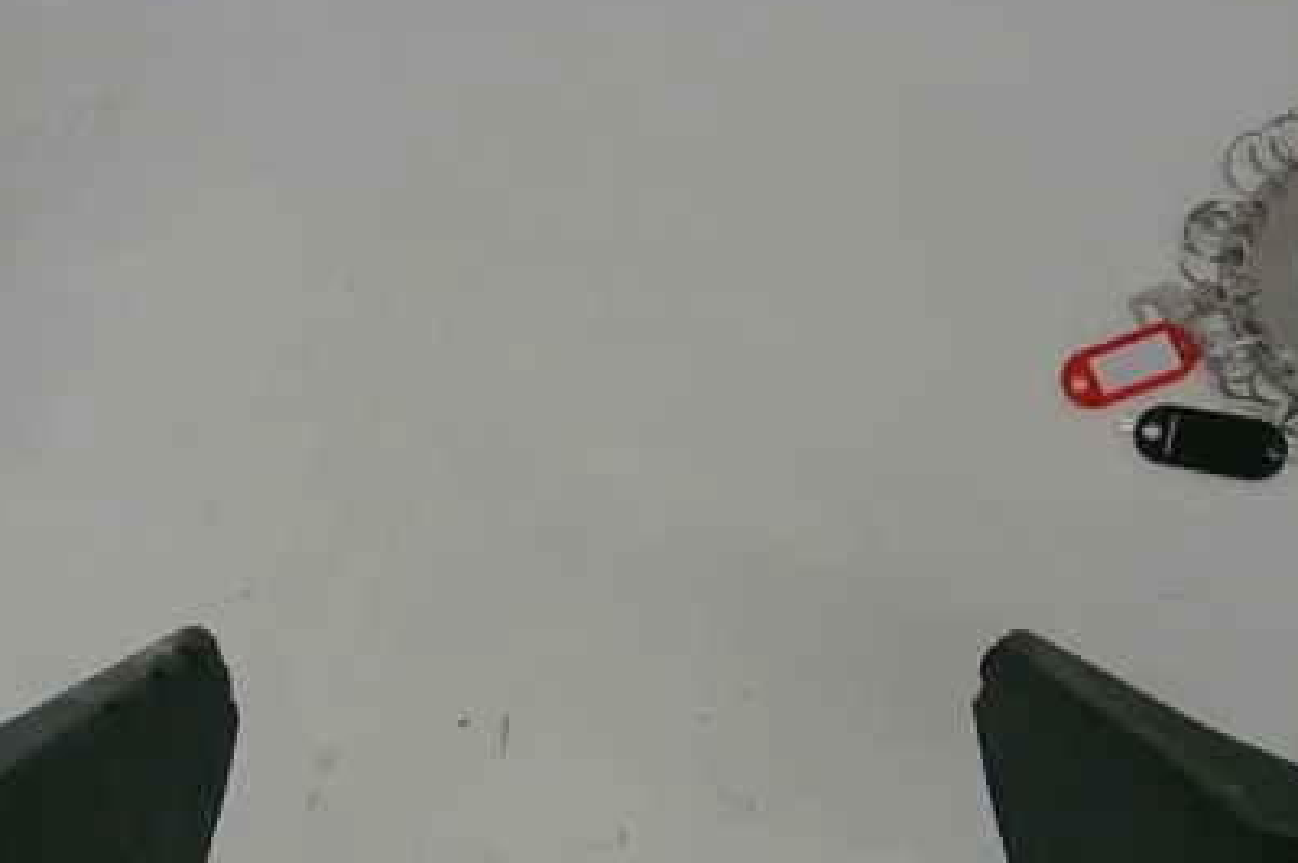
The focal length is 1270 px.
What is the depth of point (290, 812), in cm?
45.1
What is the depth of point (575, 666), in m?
0.45
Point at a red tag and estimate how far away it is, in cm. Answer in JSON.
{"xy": [1121, 368], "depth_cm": 45.0}
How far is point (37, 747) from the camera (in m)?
0.10
